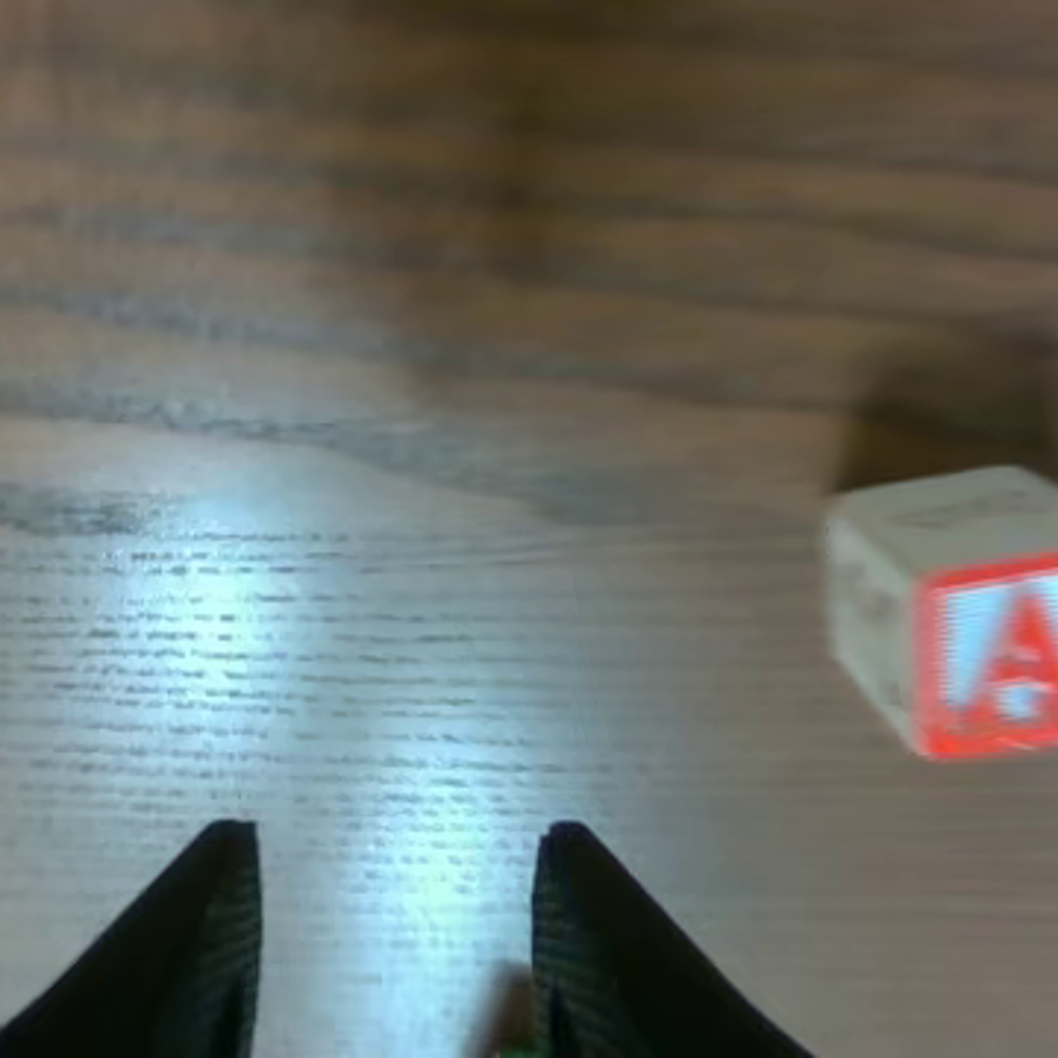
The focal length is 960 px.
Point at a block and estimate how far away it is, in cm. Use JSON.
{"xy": [991, 583], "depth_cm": 12.4}
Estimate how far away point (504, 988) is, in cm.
19.1
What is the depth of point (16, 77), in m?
0.132
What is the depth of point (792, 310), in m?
0.141
